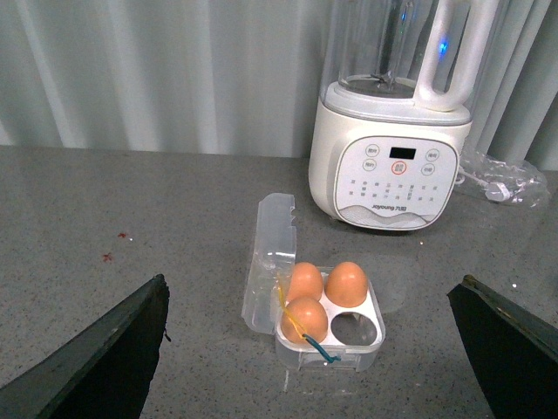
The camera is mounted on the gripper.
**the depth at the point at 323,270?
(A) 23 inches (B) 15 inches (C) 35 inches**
B

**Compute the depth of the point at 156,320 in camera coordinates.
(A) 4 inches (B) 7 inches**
A

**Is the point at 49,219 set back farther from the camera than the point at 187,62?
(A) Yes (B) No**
B

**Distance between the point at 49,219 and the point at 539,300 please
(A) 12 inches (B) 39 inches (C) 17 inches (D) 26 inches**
D

